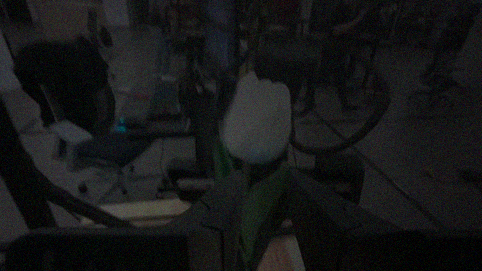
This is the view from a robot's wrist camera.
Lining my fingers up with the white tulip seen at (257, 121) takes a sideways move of 0.2 cm left.
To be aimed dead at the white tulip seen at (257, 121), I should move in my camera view up.
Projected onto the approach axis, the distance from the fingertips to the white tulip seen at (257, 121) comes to 3.1 cm.
